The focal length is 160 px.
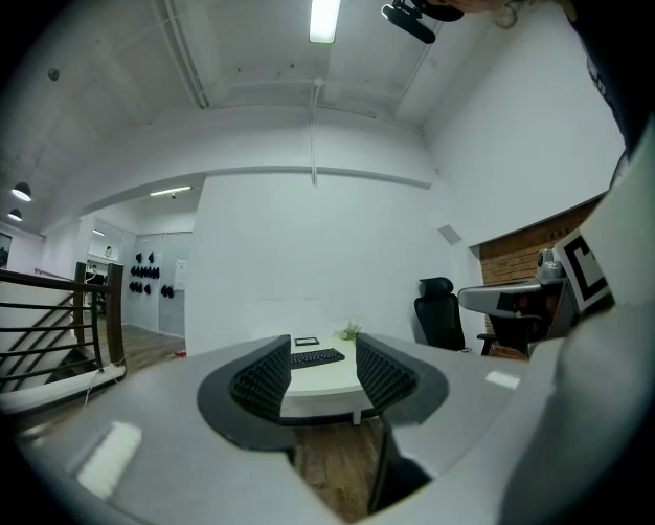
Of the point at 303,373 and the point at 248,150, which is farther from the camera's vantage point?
the point at 248,150

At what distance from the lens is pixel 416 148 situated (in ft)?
5.011

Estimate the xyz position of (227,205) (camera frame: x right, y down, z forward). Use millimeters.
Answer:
(-822, -464, 1127)

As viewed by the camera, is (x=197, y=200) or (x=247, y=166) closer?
(x=247, y=166)

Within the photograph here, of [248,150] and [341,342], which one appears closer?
[341,342]

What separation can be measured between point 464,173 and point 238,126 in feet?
7.939

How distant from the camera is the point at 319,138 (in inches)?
52.29

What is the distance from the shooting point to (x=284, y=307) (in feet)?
3.472

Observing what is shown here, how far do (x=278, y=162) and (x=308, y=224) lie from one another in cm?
63.7

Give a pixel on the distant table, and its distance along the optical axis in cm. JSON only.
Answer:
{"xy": [320, 391], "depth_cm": 45.1}

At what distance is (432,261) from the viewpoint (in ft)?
4.316

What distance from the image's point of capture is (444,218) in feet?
4.726

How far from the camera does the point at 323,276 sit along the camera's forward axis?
1.140 m

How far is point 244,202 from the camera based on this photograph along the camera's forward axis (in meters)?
1.153

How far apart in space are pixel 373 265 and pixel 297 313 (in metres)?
0.673

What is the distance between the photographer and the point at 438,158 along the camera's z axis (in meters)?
1.452

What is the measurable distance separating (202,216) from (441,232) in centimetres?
221.9

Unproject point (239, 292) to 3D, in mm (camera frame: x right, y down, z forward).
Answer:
(-629, 219, 1029)
